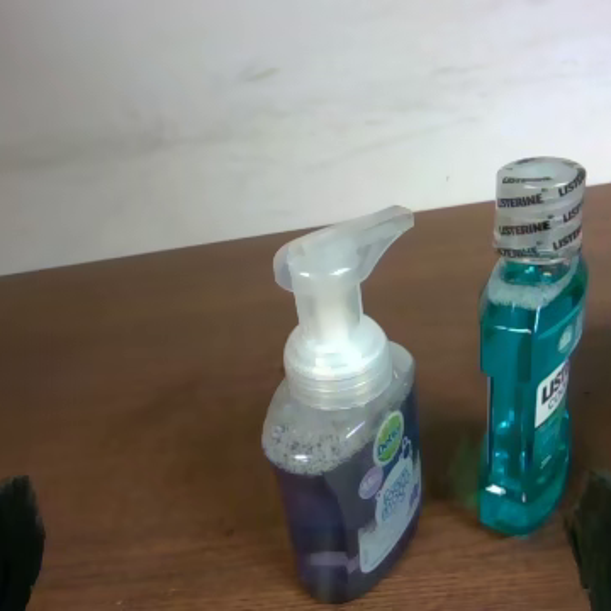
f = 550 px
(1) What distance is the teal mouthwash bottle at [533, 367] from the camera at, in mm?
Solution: The teal mouthwash bottle at [533, 367] sits about 211 millimeters away.
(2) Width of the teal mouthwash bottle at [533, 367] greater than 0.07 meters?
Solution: no
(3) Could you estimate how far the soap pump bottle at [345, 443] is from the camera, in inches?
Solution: 8.0 inches from the camera.
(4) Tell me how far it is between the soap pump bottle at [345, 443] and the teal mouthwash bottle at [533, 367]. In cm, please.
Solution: Approximately 7.8 centimeters.
